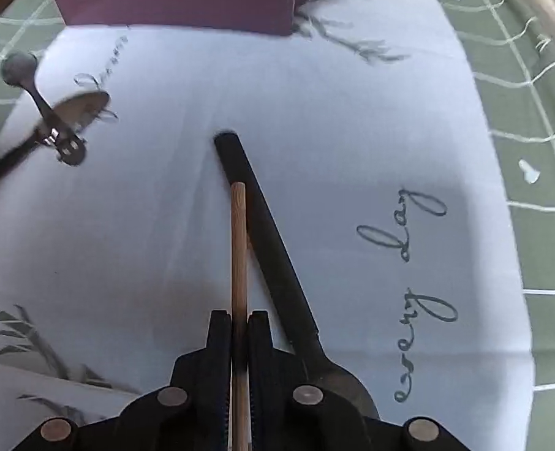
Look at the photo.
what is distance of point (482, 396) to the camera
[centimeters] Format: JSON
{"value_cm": 12.8}
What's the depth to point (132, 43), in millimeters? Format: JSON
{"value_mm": 218}
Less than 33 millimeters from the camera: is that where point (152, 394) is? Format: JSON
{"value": false}
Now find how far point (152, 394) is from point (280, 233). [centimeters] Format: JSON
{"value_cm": 9.5}
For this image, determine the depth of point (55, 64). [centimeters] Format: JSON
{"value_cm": 21.2}
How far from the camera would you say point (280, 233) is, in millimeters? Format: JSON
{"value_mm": 160}
